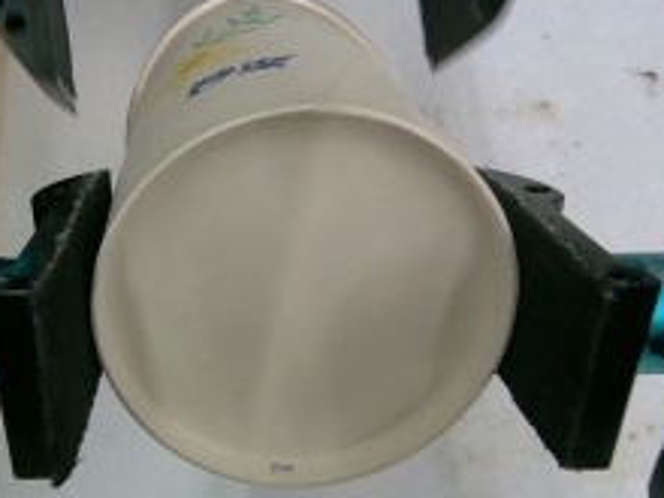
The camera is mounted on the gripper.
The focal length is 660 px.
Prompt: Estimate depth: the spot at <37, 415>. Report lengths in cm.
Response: The depth is 7.5cm.

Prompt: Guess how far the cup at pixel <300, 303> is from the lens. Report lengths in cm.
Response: Roughly 8.6cm.

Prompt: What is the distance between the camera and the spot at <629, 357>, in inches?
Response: Somewhere near 3.2in.

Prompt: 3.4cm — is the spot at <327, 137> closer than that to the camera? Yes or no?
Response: no

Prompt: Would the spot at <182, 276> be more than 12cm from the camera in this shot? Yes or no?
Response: no

